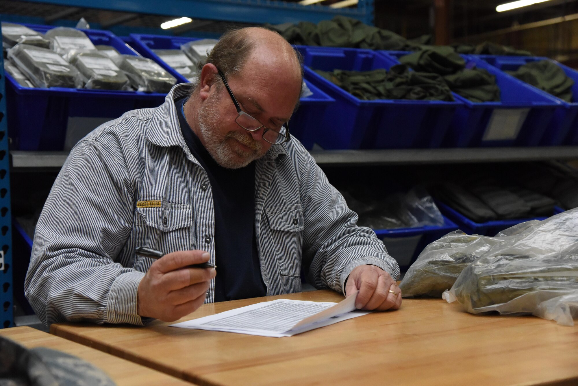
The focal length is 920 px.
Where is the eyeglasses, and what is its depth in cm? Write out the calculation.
Pixel: (256, 123)
Edge pixels: (218, 70), (282, 142)
Apparent size = √((282 - 218)² + (142 - 70)²) = 96 px
Physical size ≈ 18.1 cm
Distance = focal length · physical size / apparent size = 920 · 18.1 / 96 = 173.5 cm
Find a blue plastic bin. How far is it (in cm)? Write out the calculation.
Pixel: (298, 120)
Edge pixels: (130, 37), (322, 120)
Apparent size = √((322 - 130)² + (120 - 37)²) = 209 px
Physical size ≈ 53.2 cm
Distance = focal length · physical size / apparent size = 920 · 53.2 / 209 = 234.2 cm
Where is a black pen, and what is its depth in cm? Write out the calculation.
Pixel: (161, 254)
Edge pixels: (136, 249), (215, 267)
Apparent size = √((215 - 136)² + (267 - 249)²) = 81 px
Physical size ≈ 11.9 cm
Distance = focal length · physical size / apparent size = 920 · 11.9 / 81 = 135.2 cm
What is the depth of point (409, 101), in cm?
239.8
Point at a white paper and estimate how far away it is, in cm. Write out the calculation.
Pixel: (278, 317)
Edge pixels: (171, 325), (368, 311)
Apparent size = √((368 - 171)² + (325 - 311)²) = 197 px
Physical size ≈ 30.9 cm
Distance = focal length · physical size / apparent size = 920 · 30.9 / 197 = 144.3 cm
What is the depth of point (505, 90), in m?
2.855
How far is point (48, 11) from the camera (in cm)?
257.3
